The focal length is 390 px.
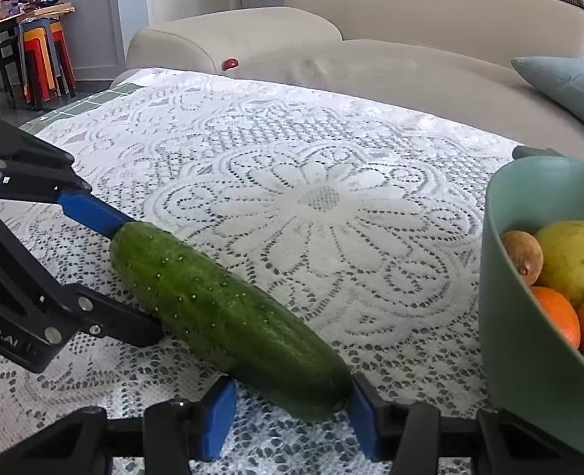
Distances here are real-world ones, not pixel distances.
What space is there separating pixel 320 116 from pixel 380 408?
40.4cm

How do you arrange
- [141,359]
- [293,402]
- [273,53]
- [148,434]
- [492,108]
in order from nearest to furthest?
1. [148,434]
2. [293,402]
3. [141,359]
4. [492,108]
5. [273,53]

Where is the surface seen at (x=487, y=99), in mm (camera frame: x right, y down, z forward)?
(308, -230, 559)

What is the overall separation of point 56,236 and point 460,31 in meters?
1.15

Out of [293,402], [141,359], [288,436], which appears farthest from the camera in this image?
[141,359]

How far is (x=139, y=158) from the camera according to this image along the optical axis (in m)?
0.36

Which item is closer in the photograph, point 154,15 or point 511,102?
point 511,102

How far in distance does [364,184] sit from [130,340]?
0.21 meters

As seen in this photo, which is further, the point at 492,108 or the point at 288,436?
the point at 492,108

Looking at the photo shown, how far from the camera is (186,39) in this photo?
2.592 ft

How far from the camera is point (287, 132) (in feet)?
1.33

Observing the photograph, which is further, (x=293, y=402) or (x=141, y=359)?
(x=141, y=359)

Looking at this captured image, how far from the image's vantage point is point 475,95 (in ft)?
1.87

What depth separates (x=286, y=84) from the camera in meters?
0.62

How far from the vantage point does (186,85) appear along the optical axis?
23.42 inches

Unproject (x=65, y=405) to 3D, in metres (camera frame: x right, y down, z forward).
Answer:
(-0.105, 0.074, 0.150)

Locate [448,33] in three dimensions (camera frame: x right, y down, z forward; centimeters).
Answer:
(45.0, -61.1, 100.4)

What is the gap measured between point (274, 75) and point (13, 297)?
627mm

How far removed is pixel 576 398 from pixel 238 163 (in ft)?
1.01

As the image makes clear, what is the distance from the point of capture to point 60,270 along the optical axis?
229 millimetres

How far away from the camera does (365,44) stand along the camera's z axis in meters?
0.90

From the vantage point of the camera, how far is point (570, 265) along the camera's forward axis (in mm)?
143

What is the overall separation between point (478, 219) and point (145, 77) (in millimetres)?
633
